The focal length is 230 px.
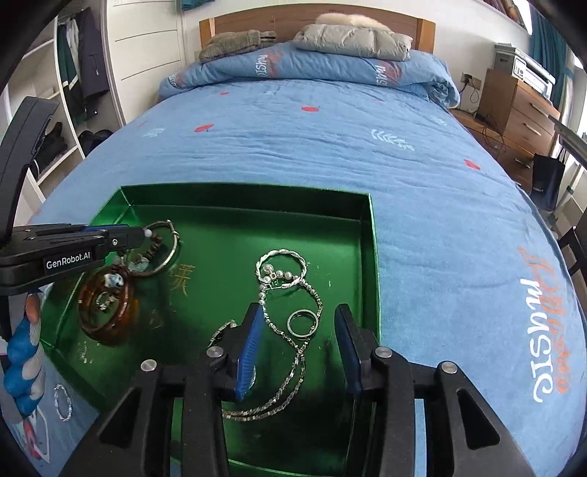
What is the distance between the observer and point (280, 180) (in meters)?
0.264

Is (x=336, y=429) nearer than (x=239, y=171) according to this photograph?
Yes

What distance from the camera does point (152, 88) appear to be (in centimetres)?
99.0

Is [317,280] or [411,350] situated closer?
[411,350]

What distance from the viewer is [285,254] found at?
0.608 feet

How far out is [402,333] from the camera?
144 millimetres

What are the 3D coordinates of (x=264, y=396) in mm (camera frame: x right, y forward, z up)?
(-21, 118, -90)

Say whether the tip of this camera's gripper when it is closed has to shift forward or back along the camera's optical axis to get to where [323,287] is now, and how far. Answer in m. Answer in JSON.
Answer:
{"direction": "forward", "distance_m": 0.039}

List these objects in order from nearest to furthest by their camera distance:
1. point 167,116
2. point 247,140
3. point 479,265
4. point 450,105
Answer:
point 479,265, point 247,140, point 167,116, point 450,105

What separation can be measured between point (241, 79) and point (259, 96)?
47.4 cm

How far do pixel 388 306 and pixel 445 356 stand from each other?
63 millimetres

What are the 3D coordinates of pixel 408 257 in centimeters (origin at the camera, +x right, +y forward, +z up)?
(9.9, 18.9, -0.6)

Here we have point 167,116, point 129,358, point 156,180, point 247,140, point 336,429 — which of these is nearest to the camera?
point 336,429

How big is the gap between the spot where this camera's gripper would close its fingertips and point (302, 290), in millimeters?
37

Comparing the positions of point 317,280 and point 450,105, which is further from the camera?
point 450,105

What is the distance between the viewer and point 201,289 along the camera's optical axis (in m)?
0.165

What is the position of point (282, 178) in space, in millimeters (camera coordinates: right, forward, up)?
(-20, 268, 88)

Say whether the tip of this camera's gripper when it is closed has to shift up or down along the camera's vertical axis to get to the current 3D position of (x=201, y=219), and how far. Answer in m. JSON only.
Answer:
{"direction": "up", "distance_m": 0.068}

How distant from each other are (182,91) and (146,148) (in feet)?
2.792

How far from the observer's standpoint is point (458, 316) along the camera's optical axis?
148 mm

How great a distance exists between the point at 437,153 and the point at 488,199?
14.1 cm

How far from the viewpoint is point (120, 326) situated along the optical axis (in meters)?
0.136

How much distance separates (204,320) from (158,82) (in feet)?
5.727

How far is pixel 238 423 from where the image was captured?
10.5 centimetres

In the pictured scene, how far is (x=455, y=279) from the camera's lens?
0.171 metres

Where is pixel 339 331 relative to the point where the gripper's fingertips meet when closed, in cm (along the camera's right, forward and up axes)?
(1.9, -2.2, -0.4)

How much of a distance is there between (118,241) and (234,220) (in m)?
0.112
